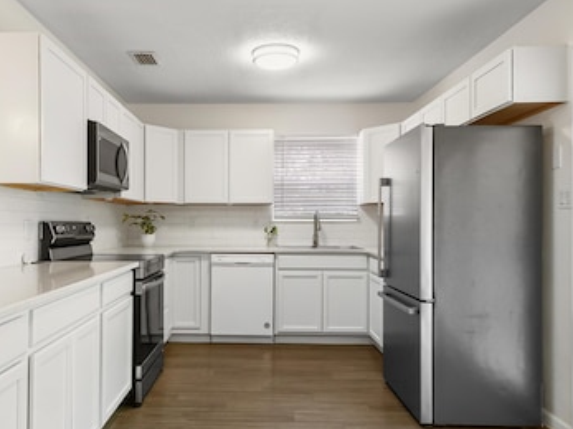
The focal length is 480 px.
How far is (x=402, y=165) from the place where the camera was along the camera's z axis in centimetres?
317

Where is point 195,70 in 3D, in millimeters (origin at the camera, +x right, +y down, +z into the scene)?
(-796, -1258, 4090)

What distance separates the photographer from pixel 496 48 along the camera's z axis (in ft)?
11.7

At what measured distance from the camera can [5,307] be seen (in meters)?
1.39

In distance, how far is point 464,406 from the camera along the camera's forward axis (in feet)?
9.36

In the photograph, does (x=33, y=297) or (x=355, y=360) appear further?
(x=355, y=360)

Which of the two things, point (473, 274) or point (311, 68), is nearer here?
point (473, 274)

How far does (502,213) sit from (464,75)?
171cm

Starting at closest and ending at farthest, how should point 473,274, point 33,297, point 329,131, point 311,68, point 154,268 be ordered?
point 33,297 < point 473,274 < point 154,268 < point 311,68 < point 329,131

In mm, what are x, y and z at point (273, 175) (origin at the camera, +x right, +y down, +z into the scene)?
(-154, -418, 5104)

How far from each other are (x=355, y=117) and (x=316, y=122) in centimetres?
44

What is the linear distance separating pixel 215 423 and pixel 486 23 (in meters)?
3.05

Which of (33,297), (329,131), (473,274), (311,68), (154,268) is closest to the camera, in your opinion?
(33,297)

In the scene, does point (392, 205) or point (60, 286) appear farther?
point (392, 205)

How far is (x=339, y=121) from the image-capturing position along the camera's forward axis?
5394 mm

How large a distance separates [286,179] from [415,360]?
2853 mm

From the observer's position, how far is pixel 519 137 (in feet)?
9.36

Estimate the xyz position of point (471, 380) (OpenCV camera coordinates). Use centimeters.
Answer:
(104, 94, 285)

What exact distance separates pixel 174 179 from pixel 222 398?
2491mm

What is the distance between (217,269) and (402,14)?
2.74 m

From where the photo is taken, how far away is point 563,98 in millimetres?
2722

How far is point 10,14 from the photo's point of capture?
2635mm

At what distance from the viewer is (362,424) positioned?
9.37 ft
